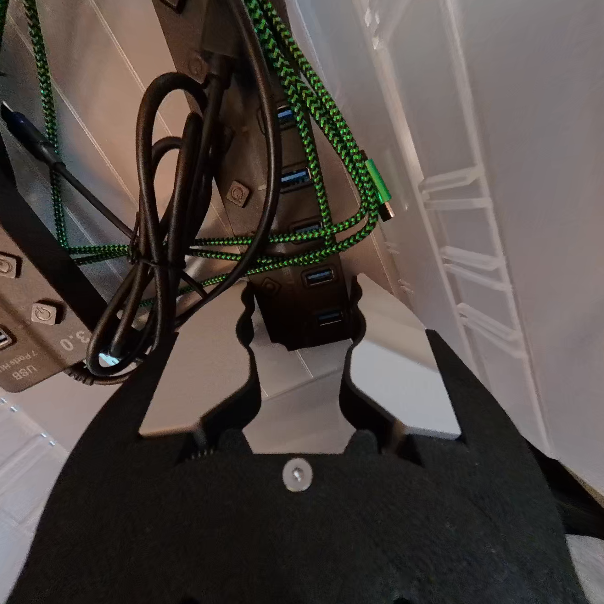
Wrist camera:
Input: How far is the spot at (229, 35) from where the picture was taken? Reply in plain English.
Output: The distance between the lens and the spot at (229, 35) is 8 cm.
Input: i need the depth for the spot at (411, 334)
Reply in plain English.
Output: The distance from the camera to the spot at (411, 334) is 9 cm.
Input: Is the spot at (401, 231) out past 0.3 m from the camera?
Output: No
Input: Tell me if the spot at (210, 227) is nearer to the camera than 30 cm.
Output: Yes
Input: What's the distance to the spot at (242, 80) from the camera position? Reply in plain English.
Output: From where the picture was taken, the spot at (242, 80) is about 9 cm away.
